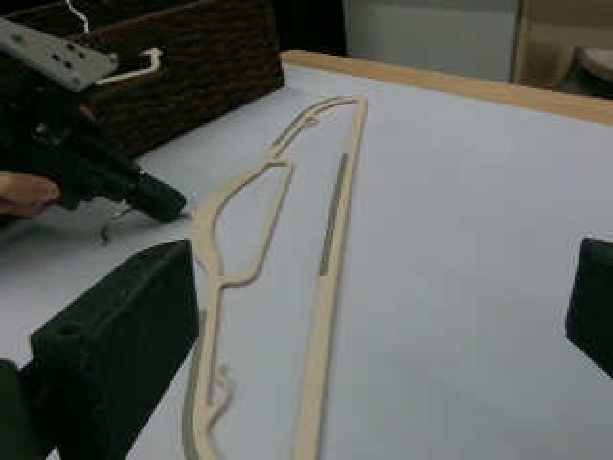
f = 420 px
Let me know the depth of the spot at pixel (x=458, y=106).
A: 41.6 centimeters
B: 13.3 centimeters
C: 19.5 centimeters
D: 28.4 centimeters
A: 41.6 centimeters
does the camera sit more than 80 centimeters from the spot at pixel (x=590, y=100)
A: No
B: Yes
A: No
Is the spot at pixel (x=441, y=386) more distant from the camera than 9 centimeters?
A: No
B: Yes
B: Yes
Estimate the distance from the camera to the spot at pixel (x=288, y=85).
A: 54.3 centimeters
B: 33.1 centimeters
A: 54.3 centimeters
